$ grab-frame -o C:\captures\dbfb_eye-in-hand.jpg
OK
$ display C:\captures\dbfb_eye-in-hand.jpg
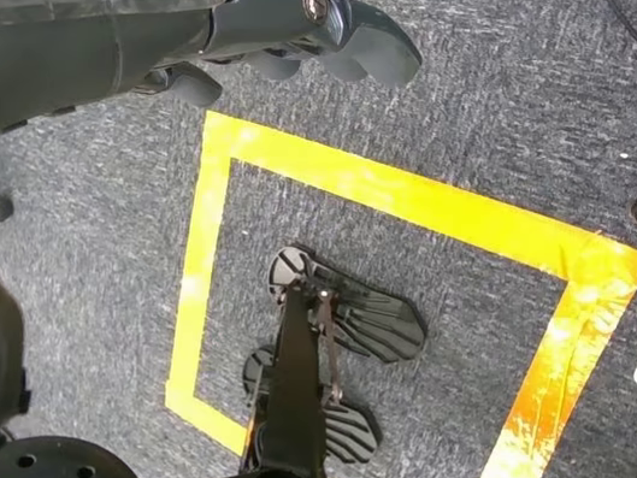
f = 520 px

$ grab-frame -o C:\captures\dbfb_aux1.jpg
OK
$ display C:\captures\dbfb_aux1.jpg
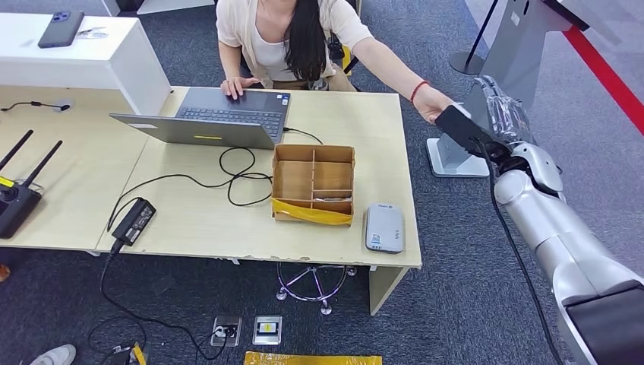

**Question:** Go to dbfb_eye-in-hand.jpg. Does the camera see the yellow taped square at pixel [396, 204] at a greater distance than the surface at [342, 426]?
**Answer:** No

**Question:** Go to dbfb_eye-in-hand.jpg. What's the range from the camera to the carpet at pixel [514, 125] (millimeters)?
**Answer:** 571 mm

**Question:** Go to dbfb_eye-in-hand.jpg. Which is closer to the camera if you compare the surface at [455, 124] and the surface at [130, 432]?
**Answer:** The surface at [455, 124]

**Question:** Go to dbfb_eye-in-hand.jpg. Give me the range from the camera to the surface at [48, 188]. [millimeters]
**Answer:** 968 mm

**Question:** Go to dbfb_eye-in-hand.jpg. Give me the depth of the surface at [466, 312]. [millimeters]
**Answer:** 647 mm

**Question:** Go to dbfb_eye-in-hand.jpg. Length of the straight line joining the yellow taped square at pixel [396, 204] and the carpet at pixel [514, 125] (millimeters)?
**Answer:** 160 mm

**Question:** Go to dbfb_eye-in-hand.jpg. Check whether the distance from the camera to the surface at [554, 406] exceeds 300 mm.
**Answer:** Yes

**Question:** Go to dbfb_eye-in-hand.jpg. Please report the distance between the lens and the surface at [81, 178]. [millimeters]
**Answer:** 919 mm

